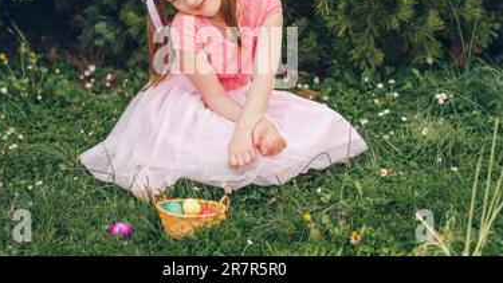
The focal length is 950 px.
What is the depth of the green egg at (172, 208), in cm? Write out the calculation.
Edges: (162, 206), (182, 208)
Physical span ≈ 8.0 cm
Span in the image = √((182 - 162)² + (208 - 206)²) = 20 px
Distance from the camera = focal length × physical span / span in the image = 950 × 8.0 / 20 = 380.0 cm
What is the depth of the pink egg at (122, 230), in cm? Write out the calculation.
Edges: (109, 227), (133, 231)
Physical span ≈ 9.2 cm
Span in the image = √((133 - 109)² + (231 - 227)²) = 24 px
Distance from the camera = focal length × physical span / span in the image = 950 × 9.2 / 24 = 364.2 cm
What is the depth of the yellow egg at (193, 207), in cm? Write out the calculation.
Edges: (182, 206), (201, 206)
Physical span ≈ 7.2 cm
Span in the image = 201 - 182 = 19 px
Distance from the camera = focal length × physical span / span in the image = 950 × 7.2 / 19 = 360.0 cm
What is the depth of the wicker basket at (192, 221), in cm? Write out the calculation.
Edges: (155, 207), (230, 202)
Physical span ≈ 27.5 cm
Span in the image = √((230 - 155)² + (207 - 202)²) = 75 px
Distance from the camera = focal length × physical span / span in the image = 950 × 27.5 / 75 = 348.3 cm
